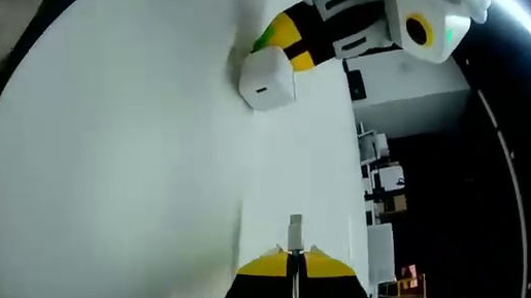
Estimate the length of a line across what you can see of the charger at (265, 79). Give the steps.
Real size ≈ 4.6 cm
Opposite edges: (257, 51), (274, 109)
Size in the image = √((274 - 257)² + (109 - 51)²) = 60 px
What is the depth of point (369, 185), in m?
2.397
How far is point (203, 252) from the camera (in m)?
0.100
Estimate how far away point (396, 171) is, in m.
2.321
